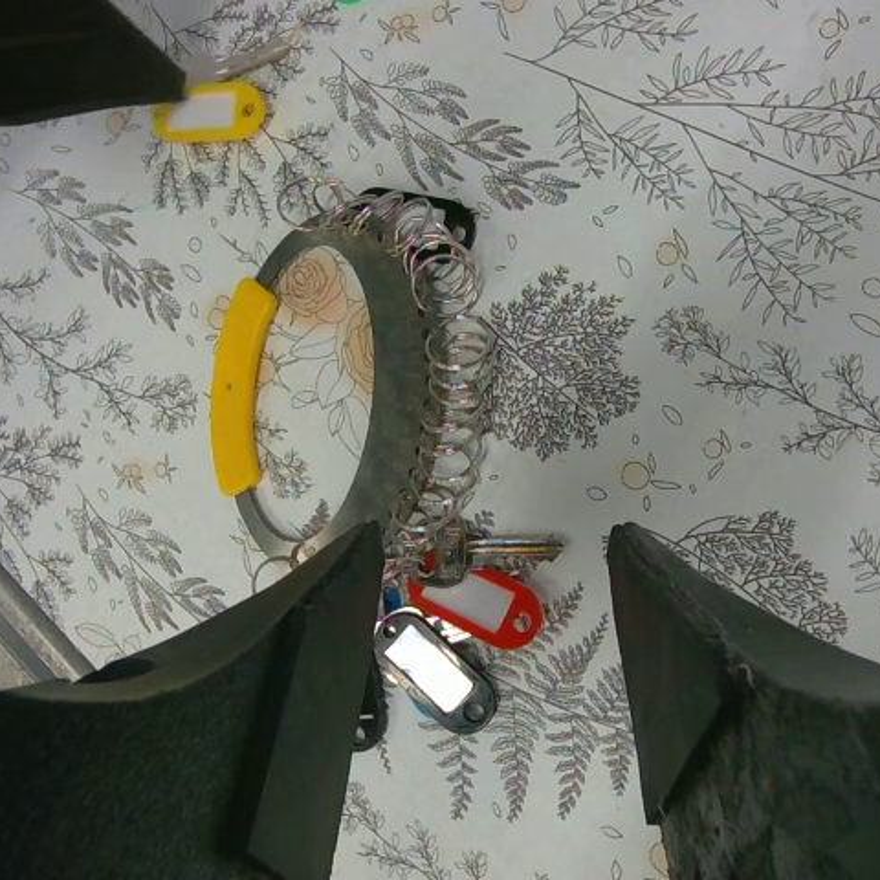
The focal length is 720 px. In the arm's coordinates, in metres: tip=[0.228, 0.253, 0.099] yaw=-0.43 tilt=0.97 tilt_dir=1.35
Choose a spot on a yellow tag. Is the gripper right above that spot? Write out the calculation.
Yellow tag: at (222, 110)
Where the gripper would land: (582, 521)
Gap right in the picture ≈ -0.134 m
Gap up in the picture ≈ 0.155 m
Picture right, in the arm's axes = (cos(yaw), sin(yaw)) = (cos(-0.43), sin(-0.43)) = (0.909, -0.417)
Picture up, in the arm's axes = (-sin(yaw), cos(yaw)) = (0.417, 0.909)
Move = gap right × picture right + gap up × picture up = -0.134 × (0.909, -0.417) + 0.155 × (0.417, 0.909) = (-0.057, 0.197) m
Target = tip + move = (0.228, 0.253) + (-0.057, 0.197) = (0.171, 0.450) m
Distance to move = √((-0.057)² + 0.197²) = 0.205 m
Lined up (within 0.02 m)? 0.205 ≥ 0.02, so no
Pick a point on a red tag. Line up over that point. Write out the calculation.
Red tag: at (519, 624)
Where the gripper would land: (582, 521)
Gap right in the picture ≈ -0.020 m
Gap up in the picture ≈ -0.033 m
Picture right, in the arm's axes = (cos(yaw), sin(yaw)) = (cos(-0.43), sin(-0.43)) = (0.909, -0.417)
Picture up, in the arm's axes = (-sin(yaw), cos(yaw)) = (0.417, 0.909)
Move = gap right × picture right + gap up × picture up = -0.020 × (0.909, -0.417) + (-0.033) × (0.417, 0.909) = (-0.032, -0.022) m
Target = tip + move = (0.228, 0.253) + (-0.032, -0.022) = (0.196, 0.231) m
Distance to move = √((-0.032)² + (-0.022)²) = 0.039 m
Lined up before the move (within 0.02 m)? 0.039 ≥ 0.02, so no
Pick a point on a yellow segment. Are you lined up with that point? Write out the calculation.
Yellow segment: at (255, 307)
Where the gripper would land: (582, 521)
Gap right in the picture ≈ -0.120 m
Gap up in the picture ≈ 0.079 m
Picture right, in the arm's axes = (cos(yaw), sin(yaw)) = (cos(-0.43), sin(-0.43)) = (0.909, -0.417)
Picture up, in the arm's axes = (-sin(yaw), cos(yaw)) = (0.417, 0.909)
Move = gap right × picture right + gap up × picture up = -0.120 × (0.909, -0.417) + 0.079 × (0.417, 0.909) = (-0.076, 0.122) m
Target = tip + move = (0.228, 0.253) + (-0.076, 0.122) = (0.152, 0.375) m
Distance to move = √((-0.076)² + 0.122²) = 0.144 m
Lined up (within 0.02 m)? 0.144 ≥ 0.02, so no
